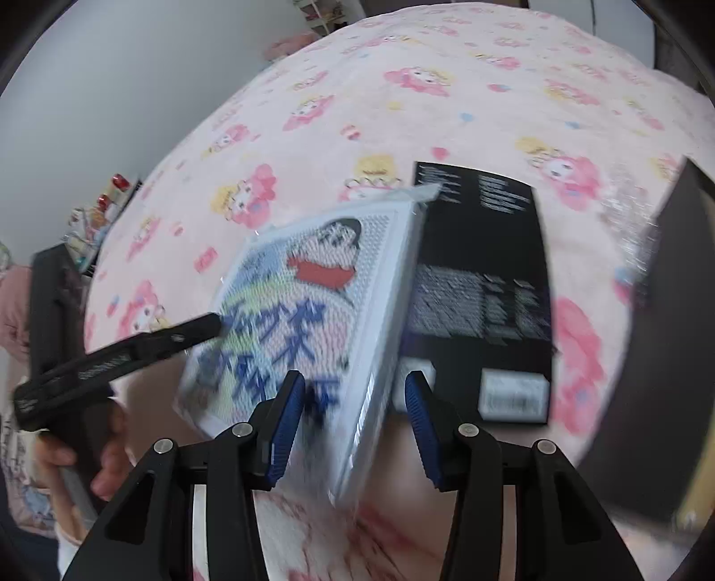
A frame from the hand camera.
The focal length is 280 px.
How far is the spot at 128,383 from where the picture was taken?
A: 38.7 centimeters
B: 22.5 centimeters
C: 114.2 centimeters
D: 66.5 centimeters
B
Could you check which is nearer to the camera, the spot at 344,92 or the spot at 268,512?
A: the spot at 268,512
B: the spot at 344,92
A
how much behind the spot at 495,220 is the spot at 161,224
A: 33.7 centimeters
B: 16.7 centimeters
B
